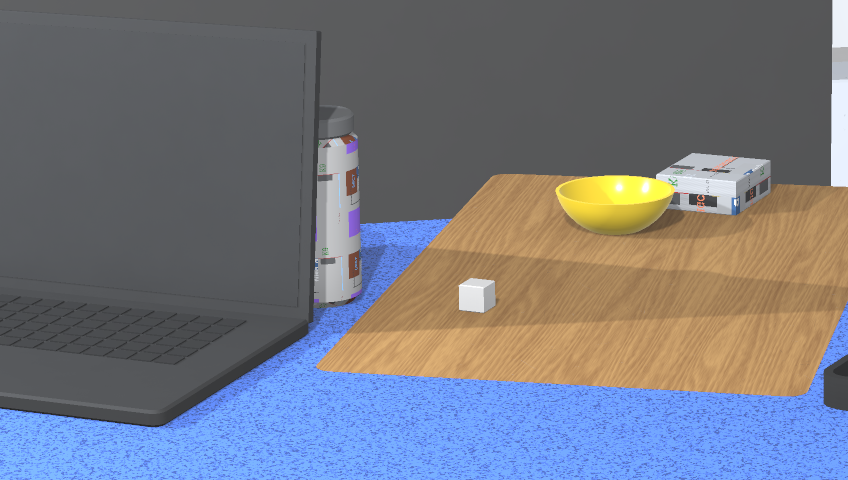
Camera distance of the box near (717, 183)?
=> 264 centimeters.
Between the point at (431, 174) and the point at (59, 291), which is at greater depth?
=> The point at (431, 174).
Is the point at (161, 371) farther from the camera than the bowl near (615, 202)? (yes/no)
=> No.
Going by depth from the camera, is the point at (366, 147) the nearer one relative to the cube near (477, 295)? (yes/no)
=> No.
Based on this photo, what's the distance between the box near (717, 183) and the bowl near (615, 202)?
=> 8 centimeters.
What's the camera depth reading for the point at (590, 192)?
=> 264 centimeters.
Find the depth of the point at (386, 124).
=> 296 centimeters.
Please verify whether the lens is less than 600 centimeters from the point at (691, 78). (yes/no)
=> Yes.
